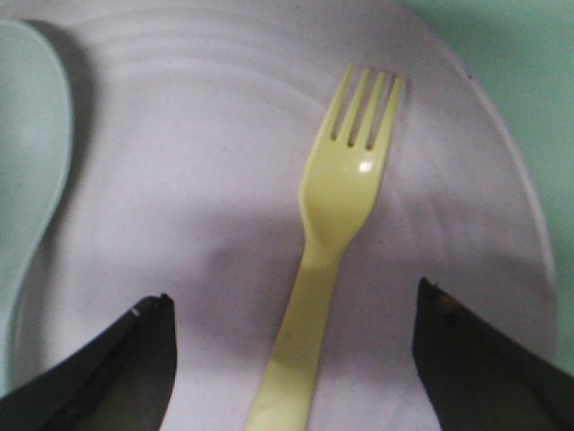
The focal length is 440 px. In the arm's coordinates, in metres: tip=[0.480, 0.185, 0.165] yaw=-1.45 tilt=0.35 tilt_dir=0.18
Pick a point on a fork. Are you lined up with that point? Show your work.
Fork: at (345, 163)
Spot straight below the gripper: (296, 297)
Error right in the picture ≈ 0.016 m
Error up in the picture ≈ 0.044 m
Picture right, in the arm's axes = (cos(yaw), sin(yaw)) = (cos(-1.45), sin(-1.45)) = (0.121, -0.993)
Picture up, in the arm's axes = (-sin(yaw), cos(yaw)) = (0.993, 0.121)
Move = error right × picture right + error up × picture up = 0.016 × (0.121, -0.993) + 0.044 × (0.993, 0.121) = (0.046, -0.011) m
Goal = tip + move = (0.480, 0.185) + (0.046, -0.011) = (0.526, 0.174) m
Distance to move = √(0.046² + (-0.011)²) = 0.047 m
Lined up (within 0.02 m)? 0.047 ≥ 0.02, so no
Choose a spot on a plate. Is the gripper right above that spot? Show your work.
Plate: at (206, 98)
Spot straight below the gripper: (296, 297)
Error right in the picture ≈ -0.030 m
Error up in the picture ≈ 0.069 m
Picture right, in the arm's axes = (cos(yaw), sin(yaw)) = (cos(-1.45), sin(-1.45)) = (0.121, -0.993)
Picture up, in the arm's axes = (-sin(yaw), cos(yaw)) = (0.993, 0.121)
Move = error right × picture right + error up × picture up = -0.030 × (0.121, -0.993) + 0.069 × (0.993, 0.121) = (0.065, 0.038) m
Goal = tip + move = (0.480, 0.185) + (0.065, 0.038) = (0.545, 0.223) m
Distance to move = √(0.065² + 0.038²) = 0.075 m
Lined up (within 0.02 m)? 0.075 ≥ 0.02, so no
